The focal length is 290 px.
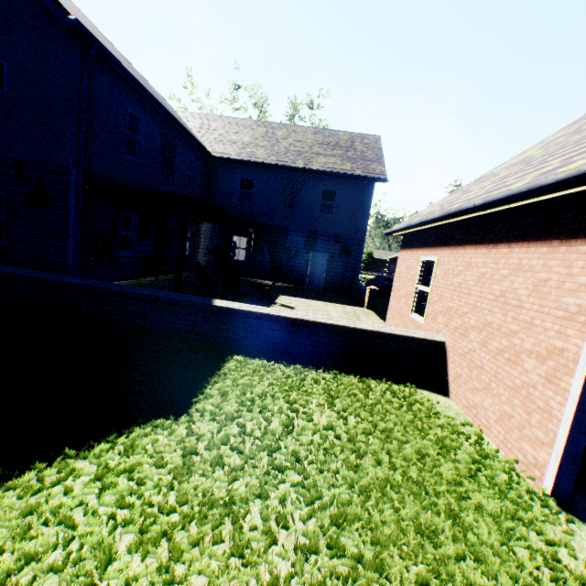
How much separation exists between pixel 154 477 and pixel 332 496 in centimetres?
156

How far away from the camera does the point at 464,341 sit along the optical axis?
5027 mm

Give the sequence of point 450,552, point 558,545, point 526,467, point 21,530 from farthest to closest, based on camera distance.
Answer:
point 526,467 → point 558,545 → point 450,552 → point 21,530

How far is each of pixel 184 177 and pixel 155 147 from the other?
2.89 m

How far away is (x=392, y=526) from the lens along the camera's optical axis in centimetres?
235

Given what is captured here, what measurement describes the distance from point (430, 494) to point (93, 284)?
21.9ft

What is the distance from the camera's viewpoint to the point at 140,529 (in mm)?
2053

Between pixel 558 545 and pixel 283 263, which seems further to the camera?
pixel 283 263

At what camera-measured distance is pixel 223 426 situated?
338 cm

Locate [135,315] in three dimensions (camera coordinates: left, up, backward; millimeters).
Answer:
(3268, -464, -6062)

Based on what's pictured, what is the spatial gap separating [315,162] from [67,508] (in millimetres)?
18567

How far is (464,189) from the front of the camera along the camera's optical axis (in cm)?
807

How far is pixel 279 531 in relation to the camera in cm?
220

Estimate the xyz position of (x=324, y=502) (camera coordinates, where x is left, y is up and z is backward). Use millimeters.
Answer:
(-267, -1770, -2479)

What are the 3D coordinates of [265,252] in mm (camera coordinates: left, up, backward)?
(1739, 2538, -18250)

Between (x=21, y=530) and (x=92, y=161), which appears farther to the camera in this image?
(x=92, y=161)

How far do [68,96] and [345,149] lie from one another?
1553cm

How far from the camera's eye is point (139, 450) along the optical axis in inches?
108

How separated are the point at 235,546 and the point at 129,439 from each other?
61.8 inches

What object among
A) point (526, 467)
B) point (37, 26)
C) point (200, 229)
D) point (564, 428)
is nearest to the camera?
point (564, 428)

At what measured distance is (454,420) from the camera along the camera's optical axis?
423 centimetres

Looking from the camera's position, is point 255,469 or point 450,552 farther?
point 255,469

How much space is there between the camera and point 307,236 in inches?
707
